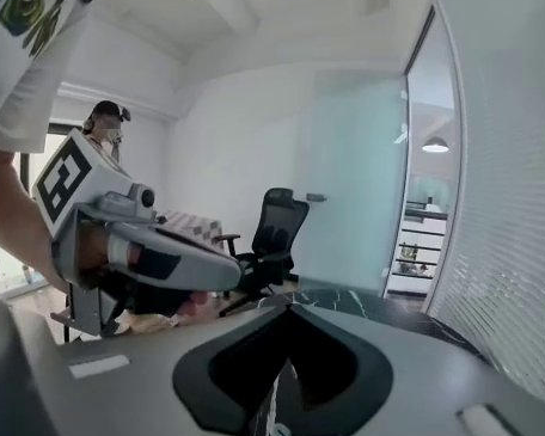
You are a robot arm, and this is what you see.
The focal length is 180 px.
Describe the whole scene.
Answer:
A white-walled room is seen through a wide-angle camera, with a dark gripper at the bottom and a hand holding a grey device with a black-and-white marker on the left. A person wearing a dark cap is in the background, and a black office chair stands near a frosted glass panel. Through a doorway on the right, a hanging lamp and some shelves can be seen.
which is nearer, point x=378, y=266 or point x=161, y=128
Answer:
Point x=378, y=266
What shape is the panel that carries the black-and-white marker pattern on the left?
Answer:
Square
In this photo, does point x=138, y=176 lie less than 1 meter from the point the shot was taken from? (yes/no)
Answer:
No
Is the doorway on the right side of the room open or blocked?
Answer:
The doorway is open, showing the space beyond it.
